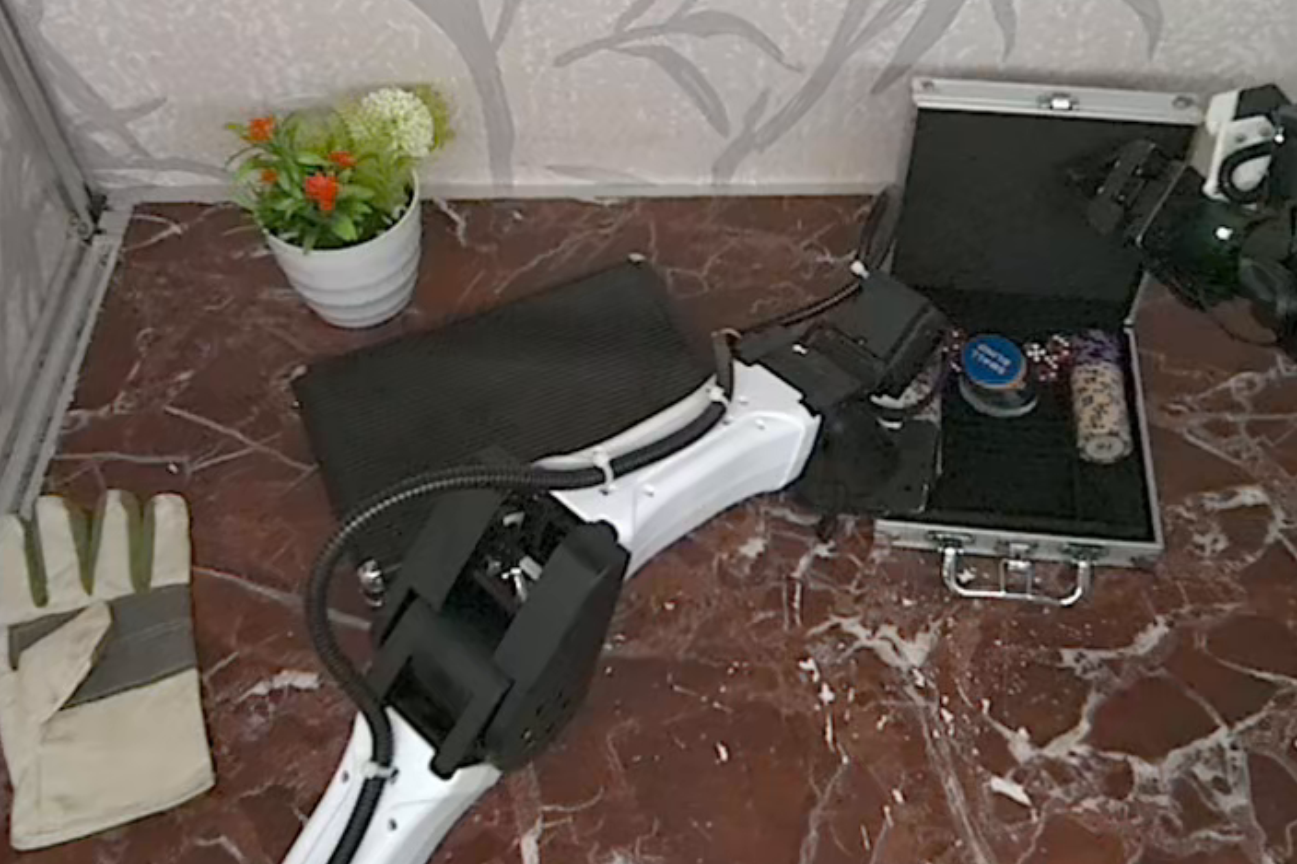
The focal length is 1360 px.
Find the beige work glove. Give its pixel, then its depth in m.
(94, 669), 0.928 m
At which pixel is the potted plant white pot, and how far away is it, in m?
(334, 188), 1.023 m
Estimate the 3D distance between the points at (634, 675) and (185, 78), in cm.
64.5
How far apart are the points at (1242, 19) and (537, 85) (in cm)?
60.1
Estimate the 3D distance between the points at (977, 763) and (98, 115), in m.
0.90
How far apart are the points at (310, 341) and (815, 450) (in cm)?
53.5
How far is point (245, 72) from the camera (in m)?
1.17
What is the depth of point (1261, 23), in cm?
113.9
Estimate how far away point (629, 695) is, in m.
0.93
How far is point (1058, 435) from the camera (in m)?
1.04
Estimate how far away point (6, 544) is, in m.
0.99
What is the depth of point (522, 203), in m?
1.23
